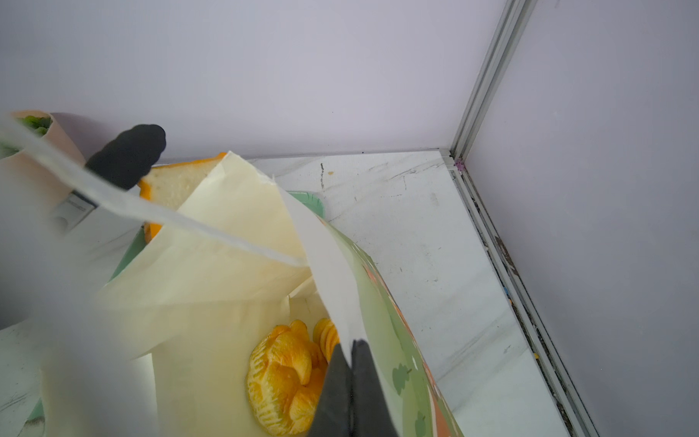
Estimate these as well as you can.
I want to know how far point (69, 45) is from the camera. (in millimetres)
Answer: approximately 396 millimetres
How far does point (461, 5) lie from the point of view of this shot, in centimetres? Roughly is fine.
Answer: approximately 41 centimetres
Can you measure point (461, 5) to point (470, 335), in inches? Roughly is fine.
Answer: approximately 19 inches
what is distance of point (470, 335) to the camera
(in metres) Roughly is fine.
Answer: approximately 0.37 metres
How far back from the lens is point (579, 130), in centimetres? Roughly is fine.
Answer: approximately 34 centimetres
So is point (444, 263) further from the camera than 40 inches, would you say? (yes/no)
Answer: no
